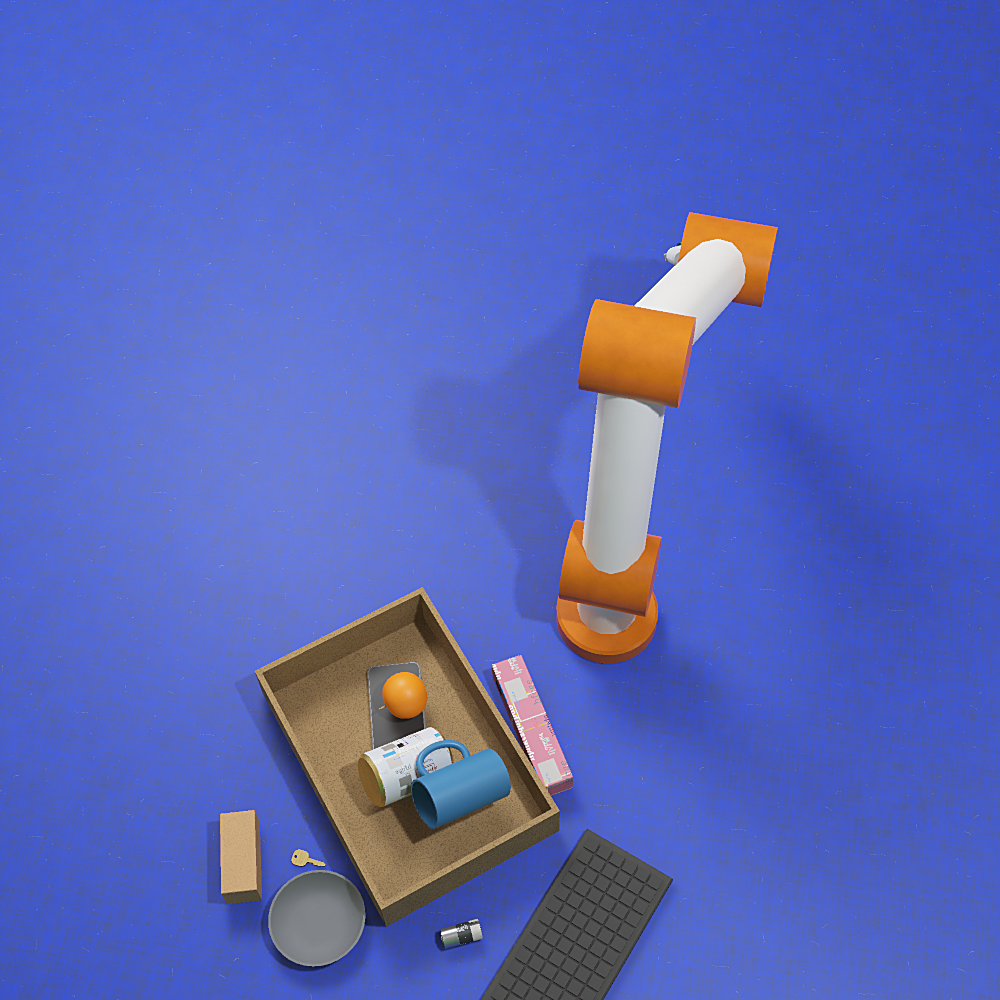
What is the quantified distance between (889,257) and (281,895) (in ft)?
4.650

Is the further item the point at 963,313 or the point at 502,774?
the point at 963,313

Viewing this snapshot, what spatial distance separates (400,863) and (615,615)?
441 millimetres

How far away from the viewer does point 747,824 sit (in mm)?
2103

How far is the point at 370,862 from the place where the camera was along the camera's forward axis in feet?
6.836

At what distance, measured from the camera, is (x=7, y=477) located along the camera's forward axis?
2417 millimetres

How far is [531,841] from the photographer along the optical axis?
2077 millimetres

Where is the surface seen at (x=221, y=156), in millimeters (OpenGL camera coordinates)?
(-487, 601, -2757)

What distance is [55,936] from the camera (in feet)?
6.708

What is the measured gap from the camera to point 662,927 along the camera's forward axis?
2033 millimetres

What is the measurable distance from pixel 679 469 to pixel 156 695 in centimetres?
84.1

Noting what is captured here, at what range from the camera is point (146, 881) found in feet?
6.825

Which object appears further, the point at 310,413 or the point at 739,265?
the point at 310,413

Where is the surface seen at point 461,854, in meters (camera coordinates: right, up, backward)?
(-0.051, -0.469, -2.087)

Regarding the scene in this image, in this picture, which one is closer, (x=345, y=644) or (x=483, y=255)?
(x=345, y=644)

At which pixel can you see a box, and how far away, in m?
(532,724), 2.141 m

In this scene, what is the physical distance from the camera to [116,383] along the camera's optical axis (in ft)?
8.221

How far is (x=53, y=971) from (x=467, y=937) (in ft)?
1.749

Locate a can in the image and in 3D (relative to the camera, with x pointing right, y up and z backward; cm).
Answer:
(398, 766), at (-13.2, -34.7, -205.5)
